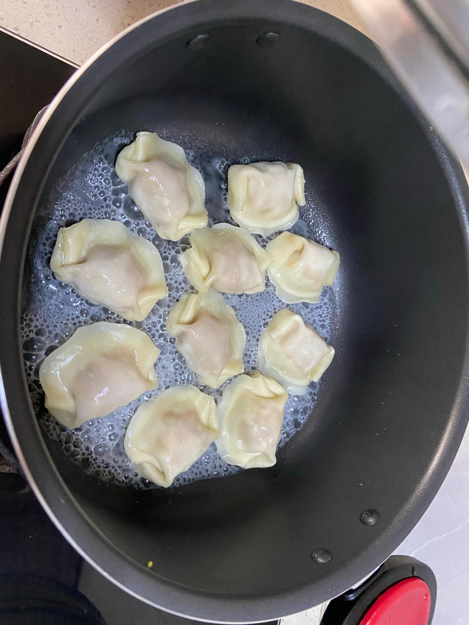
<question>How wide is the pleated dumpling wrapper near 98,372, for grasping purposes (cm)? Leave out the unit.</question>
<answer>5</answer>
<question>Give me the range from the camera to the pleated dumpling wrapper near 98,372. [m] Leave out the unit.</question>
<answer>0.35</answer>
